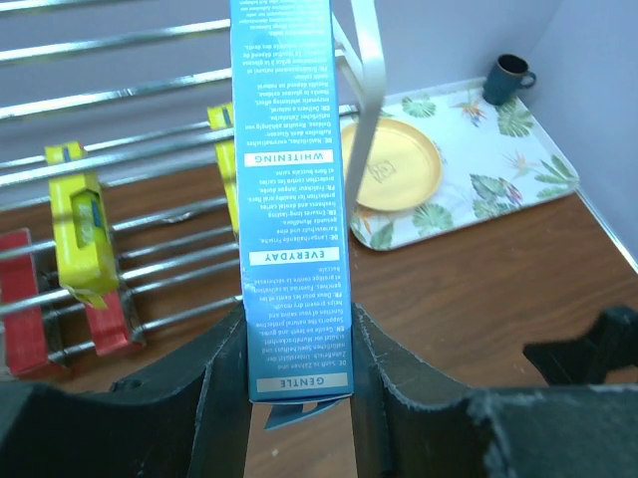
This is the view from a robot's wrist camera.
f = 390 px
camera-to-surface at x=67, y=460 distance (m)	0.04
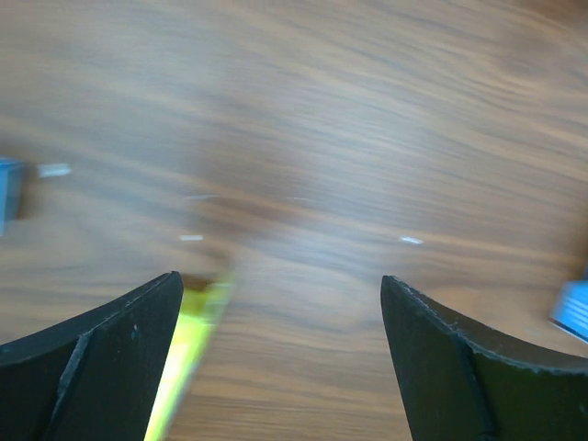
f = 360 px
camera-to-surface at x=356, y=49 distance (m)	0.22
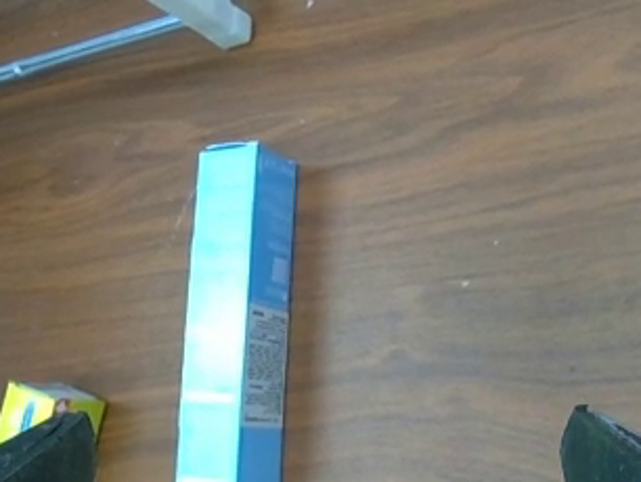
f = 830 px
camera-to-surface at x=208, y=126 distance (m)	0.44
